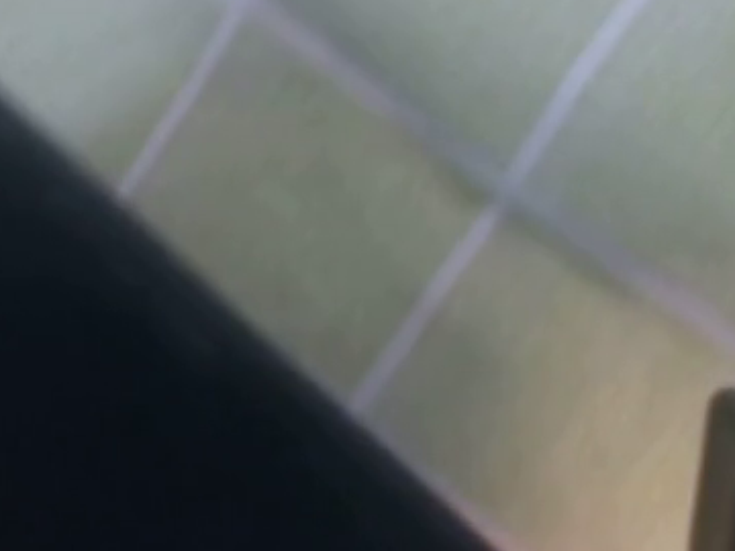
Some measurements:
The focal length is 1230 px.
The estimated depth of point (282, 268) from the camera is 7.0 inches.
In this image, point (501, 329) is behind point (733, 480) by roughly 2.5 inches.
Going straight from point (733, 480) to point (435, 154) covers 3.0 inches.
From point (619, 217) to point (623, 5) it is 1.1 inches.
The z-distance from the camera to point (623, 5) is 6.3 inches.
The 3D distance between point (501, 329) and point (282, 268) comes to 1.3 inches.
